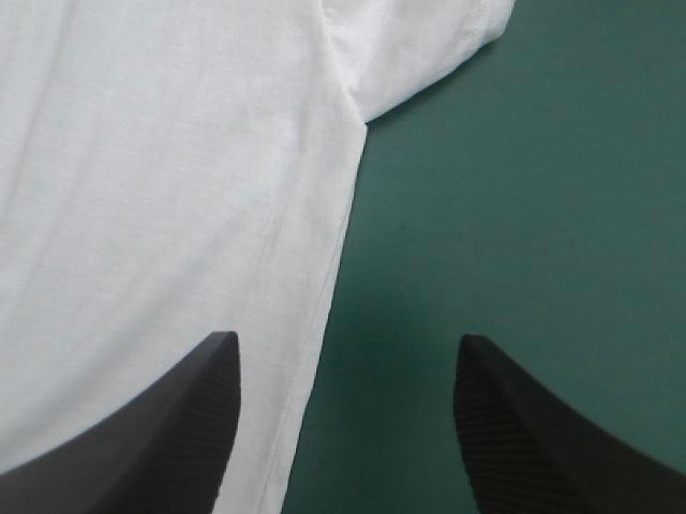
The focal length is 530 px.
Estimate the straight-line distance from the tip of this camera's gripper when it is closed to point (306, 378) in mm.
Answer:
120

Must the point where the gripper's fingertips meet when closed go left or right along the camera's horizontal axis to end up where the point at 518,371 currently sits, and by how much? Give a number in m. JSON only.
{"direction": "right", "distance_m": 0.032}

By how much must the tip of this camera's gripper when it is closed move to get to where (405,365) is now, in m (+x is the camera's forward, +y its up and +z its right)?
(0.116, -0.028, 0.027)

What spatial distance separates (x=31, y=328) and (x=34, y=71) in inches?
4.90

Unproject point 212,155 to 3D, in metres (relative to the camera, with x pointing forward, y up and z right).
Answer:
(0.250, 0.036, -0.061)

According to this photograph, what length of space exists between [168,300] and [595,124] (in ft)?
0.695

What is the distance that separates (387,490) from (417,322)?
0.073 m

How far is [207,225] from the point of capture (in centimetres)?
24.6

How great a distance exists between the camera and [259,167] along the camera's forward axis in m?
0.248

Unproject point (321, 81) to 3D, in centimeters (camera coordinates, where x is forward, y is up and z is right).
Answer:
(25.2, 7.1, -1.0)

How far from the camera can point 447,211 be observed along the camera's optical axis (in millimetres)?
246

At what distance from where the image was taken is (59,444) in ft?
0.772

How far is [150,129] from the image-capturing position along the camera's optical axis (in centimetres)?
25.4

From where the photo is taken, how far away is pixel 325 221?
9.50 inches

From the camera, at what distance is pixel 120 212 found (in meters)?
0.248

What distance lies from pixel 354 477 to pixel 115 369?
0.116 metres

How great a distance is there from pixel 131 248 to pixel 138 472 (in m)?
0.193

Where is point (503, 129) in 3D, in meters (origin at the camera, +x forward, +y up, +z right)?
(0.249, 0.049, 0.076)

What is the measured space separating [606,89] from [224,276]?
0.647ft

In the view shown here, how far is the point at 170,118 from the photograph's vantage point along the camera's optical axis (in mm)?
254

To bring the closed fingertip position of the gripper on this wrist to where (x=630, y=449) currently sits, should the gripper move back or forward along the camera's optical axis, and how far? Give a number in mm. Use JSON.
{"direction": "back", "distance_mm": 46}

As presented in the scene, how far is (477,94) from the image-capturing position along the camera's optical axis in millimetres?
252
